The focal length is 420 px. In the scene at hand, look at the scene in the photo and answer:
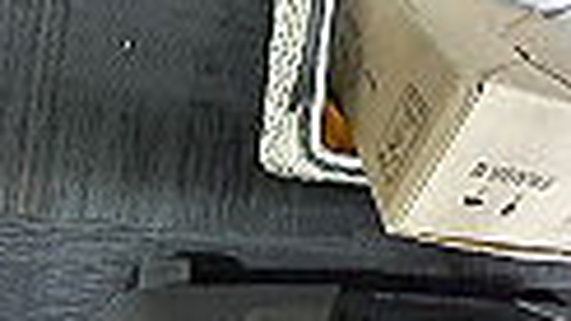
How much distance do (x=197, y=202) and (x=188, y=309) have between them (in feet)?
0.739

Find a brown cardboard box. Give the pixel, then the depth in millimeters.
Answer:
(499, 132), 294 millimeters

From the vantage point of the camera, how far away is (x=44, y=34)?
51.7 centimetres

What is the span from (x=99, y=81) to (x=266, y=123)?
212 millimetres

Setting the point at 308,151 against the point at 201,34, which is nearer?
the point at 308,151

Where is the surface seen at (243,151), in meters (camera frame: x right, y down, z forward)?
(-0.056, -0.012, 0.572)

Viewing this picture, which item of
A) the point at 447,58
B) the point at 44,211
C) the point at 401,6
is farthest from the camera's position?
the point at 44,211

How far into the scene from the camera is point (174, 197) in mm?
542

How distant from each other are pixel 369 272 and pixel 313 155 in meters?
0.272

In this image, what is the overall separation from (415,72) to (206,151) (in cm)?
30.8

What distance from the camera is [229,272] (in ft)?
1.814

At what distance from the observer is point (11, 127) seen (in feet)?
1.637

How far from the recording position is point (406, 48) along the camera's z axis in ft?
1.193

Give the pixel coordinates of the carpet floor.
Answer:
(67, 132)

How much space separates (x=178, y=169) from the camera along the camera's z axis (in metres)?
0.546

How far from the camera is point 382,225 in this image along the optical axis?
62.1cm

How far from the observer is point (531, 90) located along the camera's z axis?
0.933 feet

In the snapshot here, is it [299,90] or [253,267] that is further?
[253,267]

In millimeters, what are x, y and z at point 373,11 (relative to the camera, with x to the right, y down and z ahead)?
(94, -156, 447)
